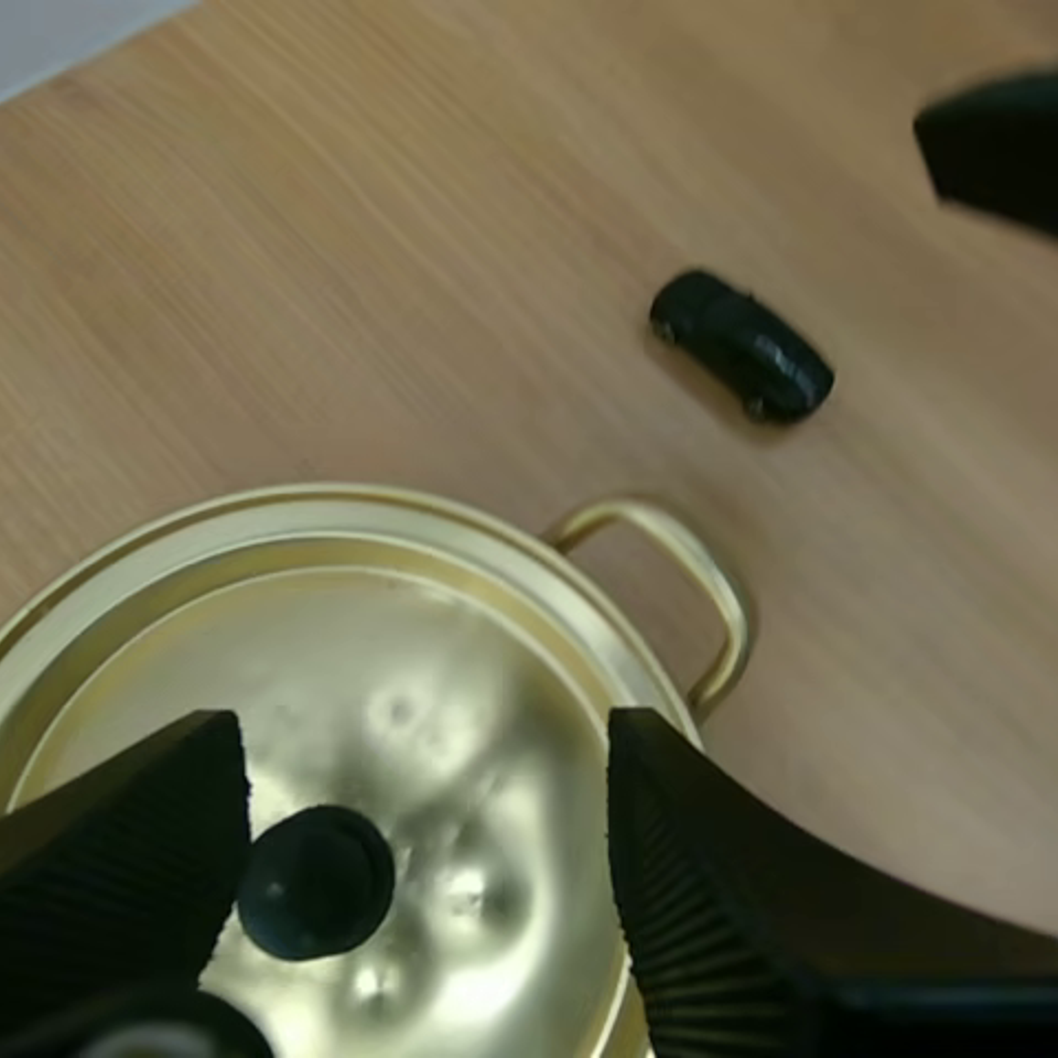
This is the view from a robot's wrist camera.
Question: the small glossy black toy car, width
Answer in mm.
Answer: 27

